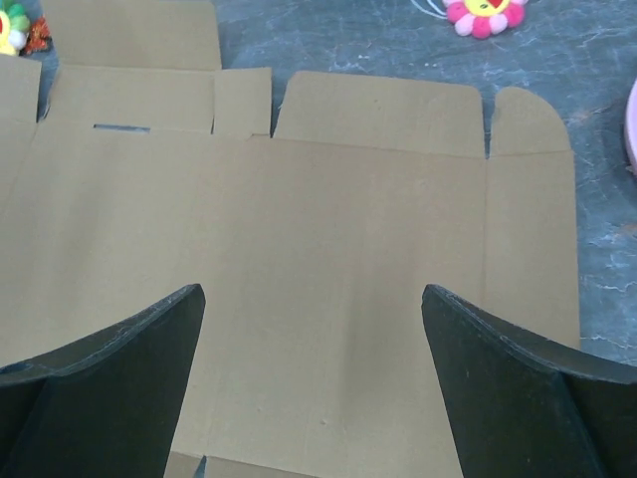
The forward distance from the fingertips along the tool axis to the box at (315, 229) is 12.9 centimeters.
